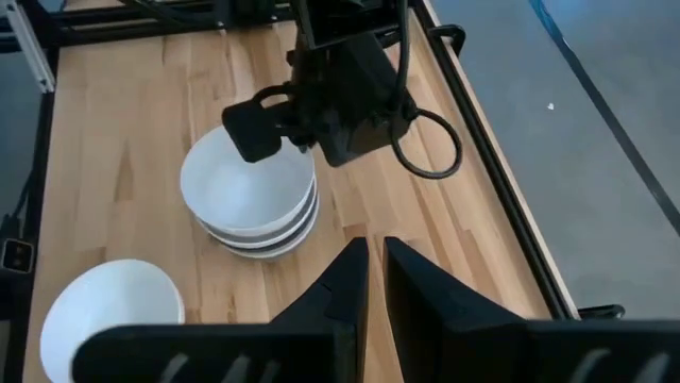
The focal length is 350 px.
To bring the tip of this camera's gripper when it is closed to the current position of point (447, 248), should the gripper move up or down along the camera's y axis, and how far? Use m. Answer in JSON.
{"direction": "down", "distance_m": 0.072}

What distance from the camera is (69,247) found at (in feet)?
1.682

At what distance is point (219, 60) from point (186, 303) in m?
0.466

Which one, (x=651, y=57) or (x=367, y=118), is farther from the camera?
(x=651, y=57)

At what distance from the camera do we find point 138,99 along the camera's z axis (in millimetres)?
632

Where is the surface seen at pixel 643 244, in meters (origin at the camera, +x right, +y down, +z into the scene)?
(1.333, 0.232, 1.536)

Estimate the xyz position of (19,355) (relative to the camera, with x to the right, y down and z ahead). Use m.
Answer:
(-0.430, 0.214, 0.451)

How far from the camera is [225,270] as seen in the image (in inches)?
20.37

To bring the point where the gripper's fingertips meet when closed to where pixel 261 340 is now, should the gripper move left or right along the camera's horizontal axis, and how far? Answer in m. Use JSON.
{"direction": "left", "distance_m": 0.019}

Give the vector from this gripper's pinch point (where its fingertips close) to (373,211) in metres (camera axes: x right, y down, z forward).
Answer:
(0.034, 0.012, 0.465)

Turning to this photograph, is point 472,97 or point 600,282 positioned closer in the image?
point 472,97

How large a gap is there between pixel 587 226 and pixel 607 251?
0.131 m

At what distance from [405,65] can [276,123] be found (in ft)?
0.470

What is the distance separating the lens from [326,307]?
0.207ft

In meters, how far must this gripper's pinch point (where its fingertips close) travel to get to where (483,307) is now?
0.048

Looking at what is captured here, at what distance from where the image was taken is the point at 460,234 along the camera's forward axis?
0.569m

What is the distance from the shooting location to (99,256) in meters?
0.511

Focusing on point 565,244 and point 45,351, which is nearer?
point 45,351

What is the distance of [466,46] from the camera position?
2008mm

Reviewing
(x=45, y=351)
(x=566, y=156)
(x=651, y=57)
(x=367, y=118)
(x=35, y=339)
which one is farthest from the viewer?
(x=651, y=57)

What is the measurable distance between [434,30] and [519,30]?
175.8 cm

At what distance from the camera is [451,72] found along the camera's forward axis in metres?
0.702

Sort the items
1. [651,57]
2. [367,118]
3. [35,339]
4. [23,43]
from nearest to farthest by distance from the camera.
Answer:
[367,118], [35,339], [23,43], [651,57]

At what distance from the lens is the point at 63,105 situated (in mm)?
615

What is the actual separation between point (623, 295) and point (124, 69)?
1880 mm

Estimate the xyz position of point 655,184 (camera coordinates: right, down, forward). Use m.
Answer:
(1.517, -0.039, 1.681)

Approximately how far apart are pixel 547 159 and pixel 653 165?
0.561 metres
